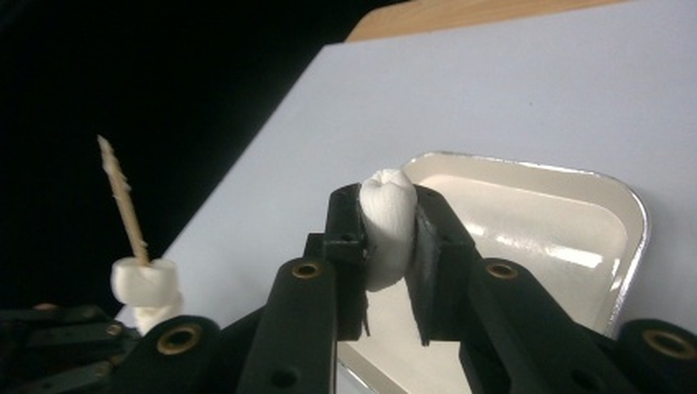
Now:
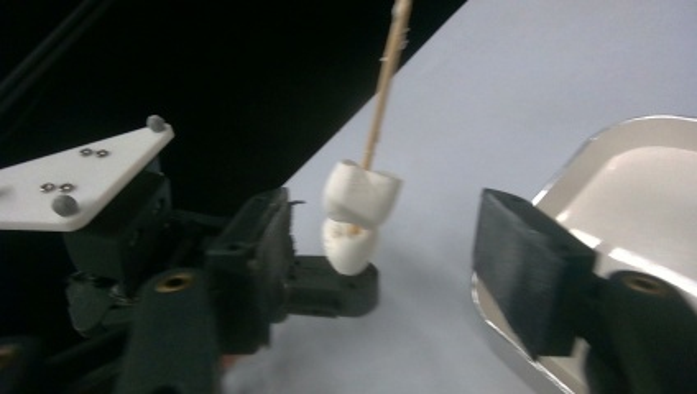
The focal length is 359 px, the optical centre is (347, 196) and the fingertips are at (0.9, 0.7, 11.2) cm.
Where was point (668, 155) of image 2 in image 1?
[448, 181]
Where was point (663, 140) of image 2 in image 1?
[443, 171]
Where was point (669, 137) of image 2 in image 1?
[446, 168]
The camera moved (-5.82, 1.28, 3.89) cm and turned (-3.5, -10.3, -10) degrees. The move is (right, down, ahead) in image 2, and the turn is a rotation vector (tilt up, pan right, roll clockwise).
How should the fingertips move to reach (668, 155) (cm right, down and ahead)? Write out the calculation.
Match in image 1: (448, 181)
Lens distortion: small
Without the rotation = (448, 181) rotated by (3.5, 10.3, 10) degrees = (526, 182)
Shift in x = 526 - 668 = -142 px
Pixels from centre = 526 - 347 = 179 px
Depth = (focal length · move right - pixels from centre · move ahead) / shift = (359 · (-5.82) - 179 · 3.89) / (-142) = (-2089.38 - 696.31) / (-142) = -2785.69 / (-142) = 19.6 cm
Right of the camera ≈ 17.7 cm
Down from the camera ≈ -2.3 cm
From the fingertips = (right, down, depth) - fingertips = (17.7, -2.3, 19.6) - (0.9, 0.7, 11.2) = (16.8, -3.0, 8.4) cm
Between the fingers? no
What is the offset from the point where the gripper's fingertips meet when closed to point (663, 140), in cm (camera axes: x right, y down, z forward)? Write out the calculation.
Match in image 1: (443, 171)
Lens distortion: small
Without the rotation = (443, 171) rotated by (3.5, 10.3, 10) degrees = (522, 171)
Shift in x = 522 - 663 = -141 px
Pixels from centre = 522 - 347 = 175 px
Depth = (focal length · move right - pixels from centre · move ahead) / shift = (359 · (-5.82) - 175 · 3.89) / (-141) = (-2089.38 - 680.75) / (-141) = -2770.13 / (-141) = 19.6 cm
Right of the camera ≈ 17.4 cm
Down from the camera ≈ -3.1 cm
From the fingertips = (right, down, depth) - fingertips = (17.4, -3.1, 19.6) - (0.9, 0.7, 11.2) = (16.5, -3.8, 8.4) cm
Between the fingers? no
